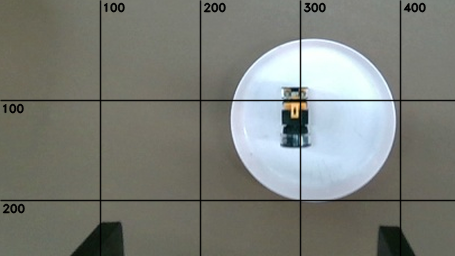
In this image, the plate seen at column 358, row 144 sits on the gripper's right.
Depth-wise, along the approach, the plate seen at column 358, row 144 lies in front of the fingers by 329 mm.
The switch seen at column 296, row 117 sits 306 mm from the gripper's fingertips.
